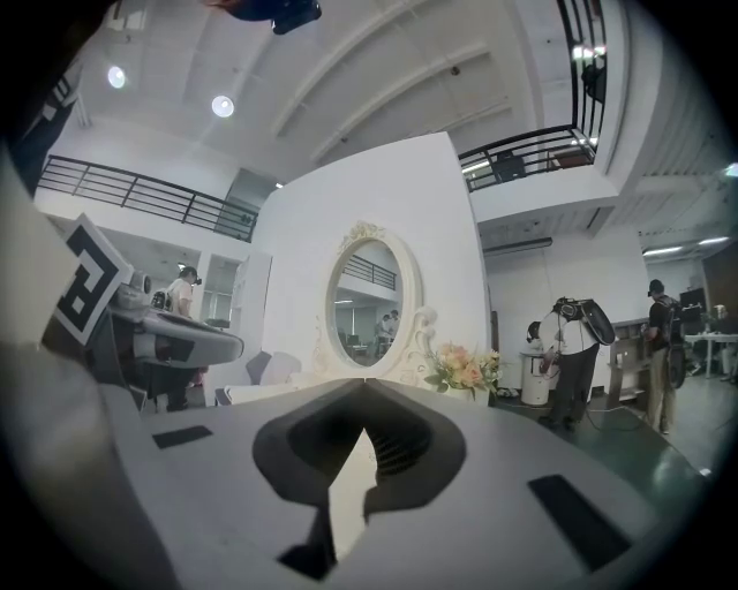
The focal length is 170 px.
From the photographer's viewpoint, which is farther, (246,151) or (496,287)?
(246,151)

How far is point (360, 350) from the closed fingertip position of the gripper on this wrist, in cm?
69.5

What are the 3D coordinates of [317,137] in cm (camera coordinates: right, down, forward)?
(-144.7, -436.0, 385.1)

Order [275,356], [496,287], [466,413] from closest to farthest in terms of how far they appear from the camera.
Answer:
[466,413]
[275,356]
[496,287]

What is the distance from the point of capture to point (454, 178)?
584mm

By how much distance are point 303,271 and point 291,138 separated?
189.97 inches

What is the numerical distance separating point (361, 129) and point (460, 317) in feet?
17.052

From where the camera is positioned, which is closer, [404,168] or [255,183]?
[404,168]

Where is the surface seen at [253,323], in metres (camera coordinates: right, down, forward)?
(-1.236, 0.331, 1.647)

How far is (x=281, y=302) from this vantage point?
1.423 m

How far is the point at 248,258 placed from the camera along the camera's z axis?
178.1cm

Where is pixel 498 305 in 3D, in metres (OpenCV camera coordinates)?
(2.030, 0.215, 2.362)

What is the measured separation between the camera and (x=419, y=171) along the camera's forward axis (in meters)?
0.699

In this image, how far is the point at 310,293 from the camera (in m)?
1.107

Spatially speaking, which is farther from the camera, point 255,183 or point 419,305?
point 255,183

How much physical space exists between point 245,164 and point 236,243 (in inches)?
82.40

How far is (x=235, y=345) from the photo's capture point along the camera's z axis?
5.36 inches

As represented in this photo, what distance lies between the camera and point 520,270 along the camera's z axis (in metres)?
2.194

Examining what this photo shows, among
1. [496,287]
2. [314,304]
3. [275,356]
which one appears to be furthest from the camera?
[496,287]

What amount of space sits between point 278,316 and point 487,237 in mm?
2906

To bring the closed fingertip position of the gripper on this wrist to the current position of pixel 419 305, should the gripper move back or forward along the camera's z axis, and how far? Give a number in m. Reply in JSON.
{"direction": "forward", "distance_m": 0.470}

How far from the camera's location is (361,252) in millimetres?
863

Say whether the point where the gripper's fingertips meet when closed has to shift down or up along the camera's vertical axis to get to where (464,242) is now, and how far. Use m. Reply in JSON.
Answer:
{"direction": "up", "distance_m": 0.222}

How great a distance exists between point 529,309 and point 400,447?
10.126 feet

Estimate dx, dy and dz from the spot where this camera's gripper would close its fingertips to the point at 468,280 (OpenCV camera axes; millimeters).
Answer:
(325, -90, 406)

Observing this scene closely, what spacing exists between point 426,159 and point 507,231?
223.1cm

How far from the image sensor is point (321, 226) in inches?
46.62
